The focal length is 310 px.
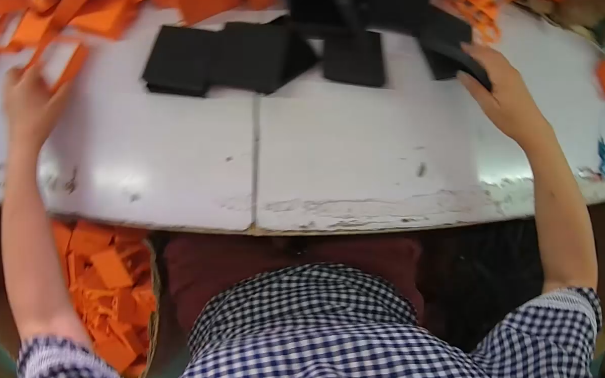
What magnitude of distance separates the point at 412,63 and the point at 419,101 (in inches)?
2.17

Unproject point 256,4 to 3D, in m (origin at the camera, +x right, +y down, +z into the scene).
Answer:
(-0.063, -0.250, 0.367)

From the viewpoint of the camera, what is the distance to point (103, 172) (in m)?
0.34

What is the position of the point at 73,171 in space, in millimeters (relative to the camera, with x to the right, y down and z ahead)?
(-304, -13, 331)

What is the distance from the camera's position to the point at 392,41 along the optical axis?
0.38 m

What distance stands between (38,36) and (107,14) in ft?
0.43

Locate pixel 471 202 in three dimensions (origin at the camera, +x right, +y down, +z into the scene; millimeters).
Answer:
(236, 26, 389)

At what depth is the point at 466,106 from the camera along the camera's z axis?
1.308ft

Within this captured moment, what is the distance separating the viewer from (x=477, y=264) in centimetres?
59.8

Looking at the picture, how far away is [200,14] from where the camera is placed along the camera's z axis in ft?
1.17

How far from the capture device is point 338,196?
0.37 metres

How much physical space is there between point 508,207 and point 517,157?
84mm

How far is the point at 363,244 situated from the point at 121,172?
39.0 centimetres

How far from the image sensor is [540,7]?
0.40 m

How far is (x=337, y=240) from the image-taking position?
1.703 feet

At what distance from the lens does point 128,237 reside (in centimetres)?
63.1
